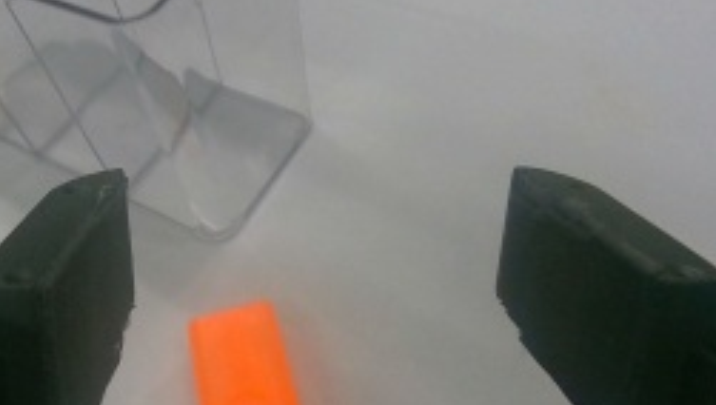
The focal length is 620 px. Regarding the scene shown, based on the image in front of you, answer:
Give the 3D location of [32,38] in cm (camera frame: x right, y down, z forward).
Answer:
(-7.8, -4.0, 14.0)

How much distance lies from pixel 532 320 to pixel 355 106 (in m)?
0.141

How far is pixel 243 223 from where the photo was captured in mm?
195

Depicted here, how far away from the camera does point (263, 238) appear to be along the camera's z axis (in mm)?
192

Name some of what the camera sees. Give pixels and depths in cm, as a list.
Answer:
- holder (84,15): 12.2 cm
- highlighter (249,403): 14.6 cm

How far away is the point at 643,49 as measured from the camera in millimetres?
236

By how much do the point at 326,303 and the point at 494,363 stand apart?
0.048 metres

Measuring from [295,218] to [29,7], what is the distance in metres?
0.098

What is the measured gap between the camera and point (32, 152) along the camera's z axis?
21.3 centimetres

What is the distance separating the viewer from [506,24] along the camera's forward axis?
0.246m

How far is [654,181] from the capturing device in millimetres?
203

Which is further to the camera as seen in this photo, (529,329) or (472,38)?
(472,38)

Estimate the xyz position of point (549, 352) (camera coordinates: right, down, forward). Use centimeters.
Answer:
(2.6, 2.1, 9.1)

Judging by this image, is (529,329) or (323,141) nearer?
(529,329)

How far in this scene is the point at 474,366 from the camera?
0.552 ft

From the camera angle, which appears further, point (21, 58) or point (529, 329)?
point (21, 58)

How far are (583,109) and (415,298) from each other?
3.61 inches

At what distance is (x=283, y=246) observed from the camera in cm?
19.0
